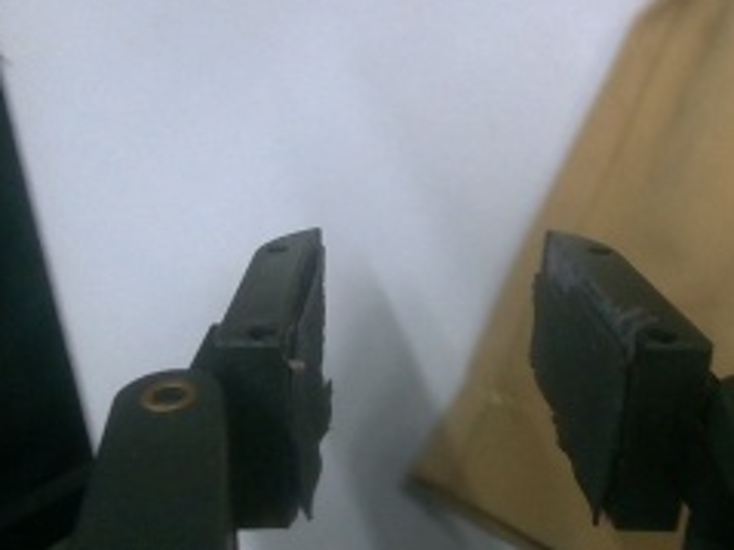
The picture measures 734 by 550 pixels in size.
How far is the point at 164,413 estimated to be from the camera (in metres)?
0.066

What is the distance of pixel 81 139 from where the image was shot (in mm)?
165

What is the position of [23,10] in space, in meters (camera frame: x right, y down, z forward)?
(-0.098, -0.075, 0.186)

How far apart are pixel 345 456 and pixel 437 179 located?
0.214 feet

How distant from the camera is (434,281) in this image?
0.143 meters

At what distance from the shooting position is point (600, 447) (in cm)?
7.8

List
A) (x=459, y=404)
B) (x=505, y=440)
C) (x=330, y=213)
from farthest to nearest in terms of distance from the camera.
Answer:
1. (x=330, y=213)
2. (x=459, y=404)
3. (x=505, y=440)

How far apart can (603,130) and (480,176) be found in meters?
0.030

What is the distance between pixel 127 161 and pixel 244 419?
0.353 ft

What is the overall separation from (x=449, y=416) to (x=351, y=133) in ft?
0.235

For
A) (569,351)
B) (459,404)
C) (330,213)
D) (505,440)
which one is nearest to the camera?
(569,351)

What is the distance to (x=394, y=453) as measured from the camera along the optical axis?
128 millimetres

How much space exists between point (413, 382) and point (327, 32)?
98 millimetres

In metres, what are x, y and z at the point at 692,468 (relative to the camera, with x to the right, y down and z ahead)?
(0.035, 0.021, 0.072)

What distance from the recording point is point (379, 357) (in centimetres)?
13.6

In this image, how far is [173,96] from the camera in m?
0.169

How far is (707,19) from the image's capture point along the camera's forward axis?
16.1cm

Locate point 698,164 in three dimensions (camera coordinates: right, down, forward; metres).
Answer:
(0.068, -0.023, 0.135)

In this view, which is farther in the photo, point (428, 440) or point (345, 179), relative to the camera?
point (345, 179)

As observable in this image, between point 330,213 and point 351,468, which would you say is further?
point 330,213

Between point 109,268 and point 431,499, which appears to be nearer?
point 431,499

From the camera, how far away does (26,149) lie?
16.6cm

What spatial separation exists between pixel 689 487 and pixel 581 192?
0.268ft
